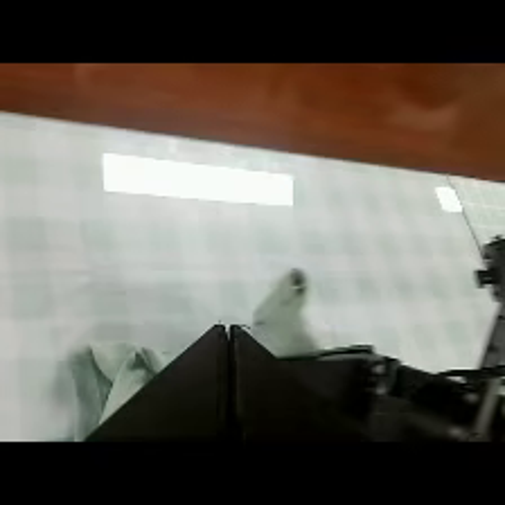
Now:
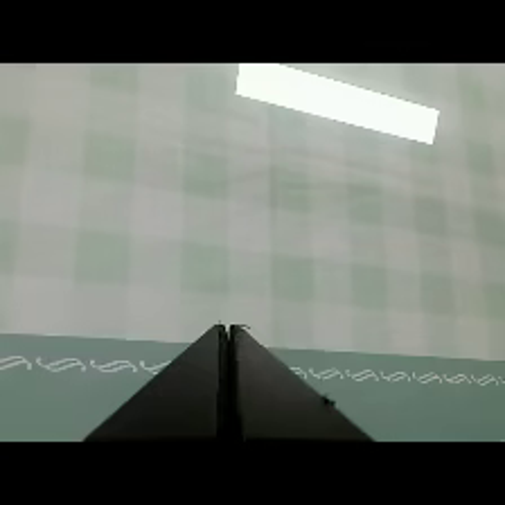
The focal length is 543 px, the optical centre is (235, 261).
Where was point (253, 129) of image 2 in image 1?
[68, 261]
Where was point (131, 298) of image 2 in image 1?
out of view
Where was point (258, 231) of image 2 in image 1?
[83, 344]
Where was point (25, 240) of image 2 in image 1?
out of view
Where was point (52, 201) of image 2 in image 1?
out of view
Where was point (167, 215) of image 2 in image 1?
[0, 348]
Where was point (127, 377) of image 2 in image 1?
out of view
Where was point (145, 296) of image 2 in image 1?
out of view
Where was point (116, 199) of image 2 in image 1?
out of view
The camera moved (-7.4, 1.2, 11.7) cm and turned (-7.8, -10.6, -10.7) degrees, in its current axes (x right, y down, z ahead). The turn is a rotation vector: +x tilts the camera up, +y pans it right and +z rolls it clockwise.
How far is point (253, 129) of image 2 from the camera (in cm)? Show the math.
In image 1: (68, 261)
Lens distortion: small
Corrected for the turn = (68, 261) rotated by (7.8, 10.6, 10.7) degrees = (181, 167)
Parallax in x = 181 - 253 = -72 px
Pixels from centre = 181 - 235 = -54 px
Depth = (focal length * move right - pixels from centre * move ahead) / parallax = (543 * (-7.4) - (-54) * 11.7) / (-72) = (-4018.2 - (-631.8)) / (-72) = -3386.4 / (-72) = 47.0 cm
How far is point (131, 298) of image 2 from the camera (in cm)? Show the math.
In image 1: out of view, so can't triangulate
Estimated depth ≈ 38.7 cm
